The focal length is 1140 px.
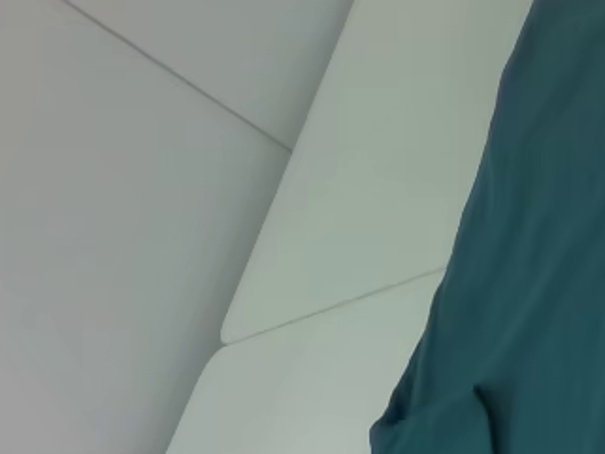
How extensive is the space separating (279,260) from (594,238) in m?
0.41

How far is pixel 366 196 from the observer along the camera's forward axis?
0.84 meters

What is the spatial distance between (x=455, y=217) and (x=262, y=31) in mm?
435

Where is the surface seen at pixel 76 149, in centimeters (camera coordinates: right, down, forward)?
(-18.8, -6.4, 97.0)

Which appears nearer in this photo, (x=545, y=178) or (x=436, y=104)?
(x=545, y=178)

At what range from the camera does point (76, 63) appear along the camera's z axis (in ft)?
3.23

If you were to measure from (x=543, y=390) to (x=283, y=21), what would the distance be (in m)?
0.64

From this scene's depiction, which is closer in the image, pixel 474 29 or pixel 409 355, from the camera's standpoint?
pixel 409 355

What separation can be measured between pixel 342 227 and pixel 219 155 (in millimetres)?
216

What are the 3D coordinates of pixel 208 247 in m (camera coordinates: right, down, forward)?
(-0.083, 0.018, 1.011)

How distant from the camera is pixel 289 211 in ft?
3.21

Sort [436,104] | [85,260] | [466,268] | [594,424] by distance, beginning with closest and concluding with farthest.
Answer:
[594,424] < [466,268] < [436,104] < [85,260]

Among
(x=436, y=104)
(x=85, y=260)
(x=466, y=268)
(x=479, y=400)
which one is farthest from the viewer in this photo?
(x=85, y=260)

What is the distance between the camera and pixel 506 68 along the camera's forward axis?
0.73 meters

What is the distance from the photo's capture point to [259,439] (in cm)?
78.4

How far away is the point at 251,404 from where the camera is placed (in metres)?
0.83

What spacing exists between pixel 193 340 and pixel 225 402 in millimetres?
125

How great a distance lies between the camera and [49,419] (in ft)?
3.02

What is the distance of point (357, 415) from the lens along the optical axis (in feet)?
2.22

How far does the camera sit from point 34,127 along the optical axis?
0.96m

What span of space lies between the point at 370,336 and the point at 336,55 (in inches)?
17.50

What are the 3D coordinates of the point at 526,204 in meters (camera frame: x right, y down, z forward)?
(0.124, -0.013, 0.628)

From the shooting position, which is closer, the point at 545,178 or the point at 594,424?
the point at 594,424
